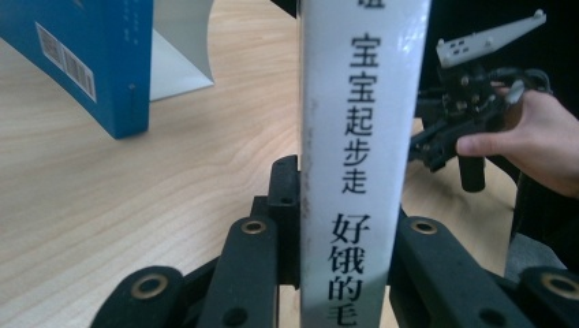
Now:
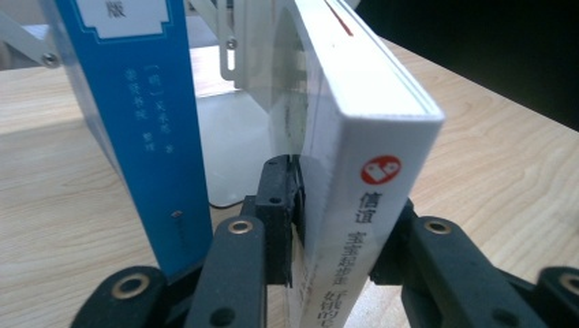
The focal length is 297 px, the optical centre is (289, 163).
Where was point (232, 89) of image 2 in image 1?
hidden
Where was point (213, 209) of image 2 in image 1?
hidden
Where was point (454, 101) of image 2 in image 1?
hidden
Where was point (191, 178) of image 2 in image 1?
[143, 63]
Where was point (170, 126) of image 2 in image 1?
[138, 27]
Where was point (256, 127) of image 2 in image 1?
[161, 52]
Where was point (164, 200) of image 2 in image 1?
[127, 75]
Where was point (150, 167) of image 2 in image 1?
[124, 51]
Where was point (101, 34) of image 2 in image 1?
out of view
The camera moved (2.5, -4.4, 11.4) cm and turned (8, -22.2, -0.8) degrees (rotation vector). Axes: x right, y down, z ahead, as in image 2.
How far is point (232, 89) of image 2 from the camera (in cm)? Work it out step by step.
In image 1: hidden, so can't triangulate
Depth by eye ≈ 29.9 cm
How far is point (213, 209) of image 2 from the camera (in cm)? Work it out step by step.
In image 1: hidden, so can't triangulate
Depth by eye ≈ 18.7 cm
